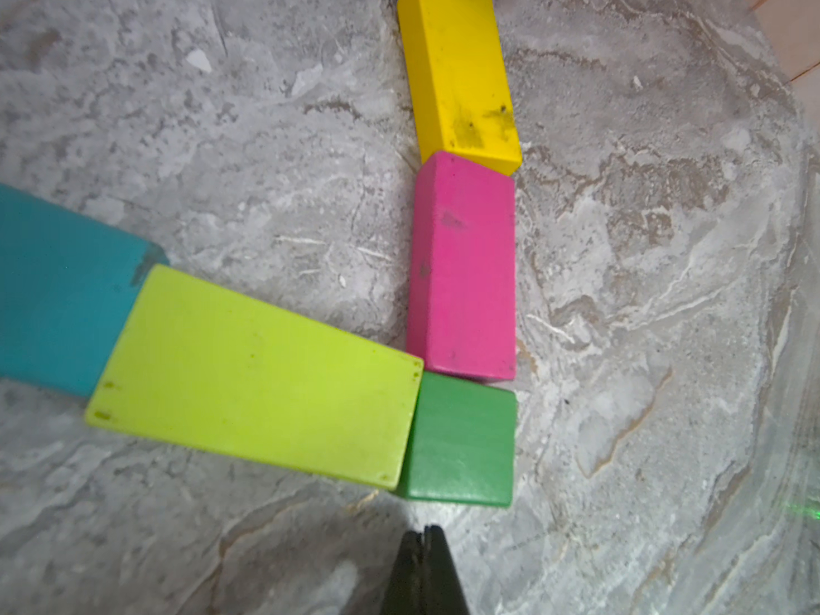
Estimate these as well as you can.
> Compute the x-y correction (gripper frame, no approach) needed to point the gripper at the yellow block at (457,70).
Right by 1.0 centimeters, up by 10.3 centimeters.
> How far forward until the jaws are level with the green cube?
Approximately 0.9 centimeters.
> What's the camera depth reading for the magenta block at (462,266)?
Approximately 10.3 centimeters.
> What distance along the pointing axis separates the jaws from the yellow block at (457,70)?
Approximately 7.3 centimeters.
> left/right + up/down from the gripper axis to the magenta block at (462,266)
Right by 1.1 centimeters, up by 5.6 centimeters.
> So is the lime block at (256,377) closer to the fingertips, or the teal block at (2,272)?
The lime block.
